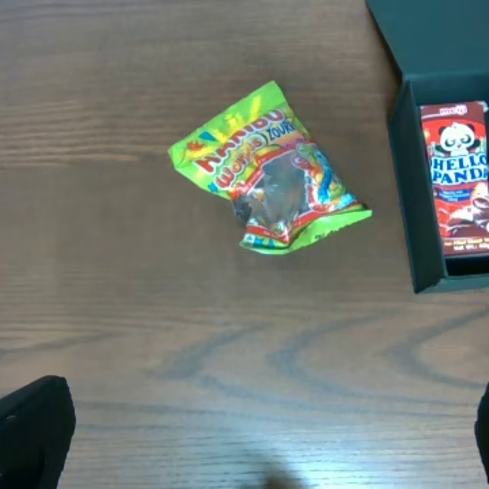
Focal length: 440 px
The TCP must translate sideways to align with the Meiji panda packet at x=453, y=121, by 6 inches to the right.
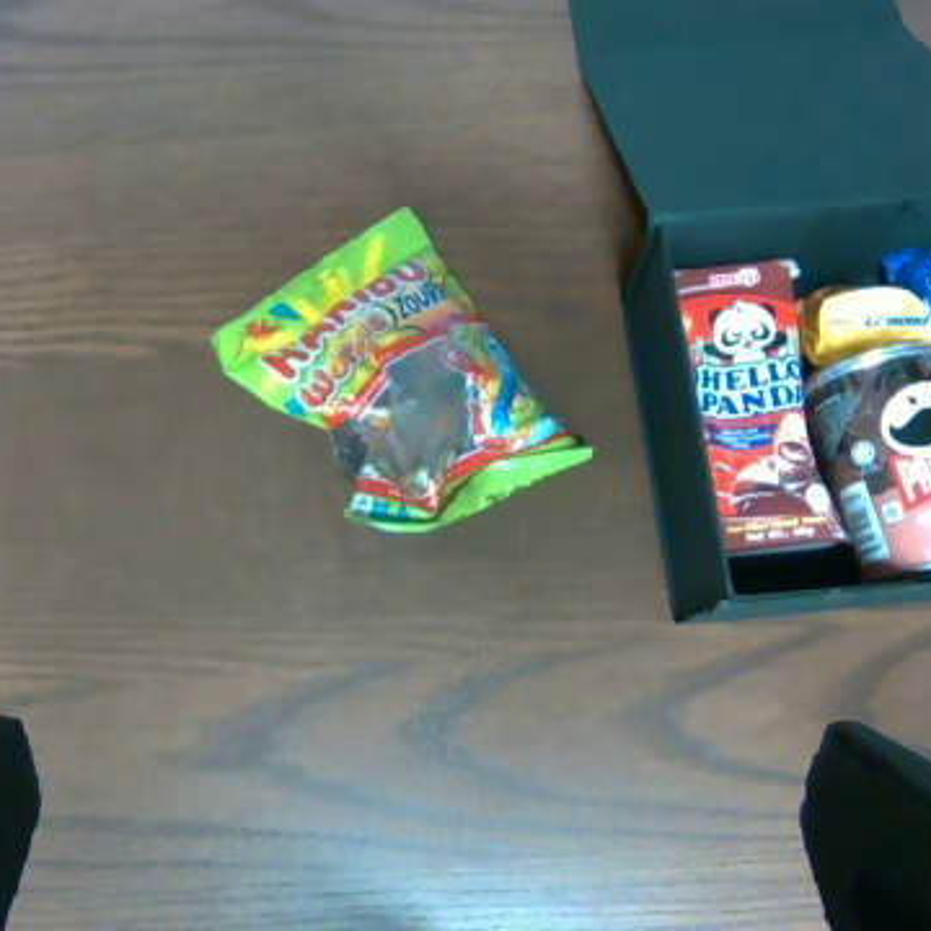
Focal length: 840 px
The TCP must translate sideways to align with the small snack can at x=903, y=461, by 9 inches to the right.
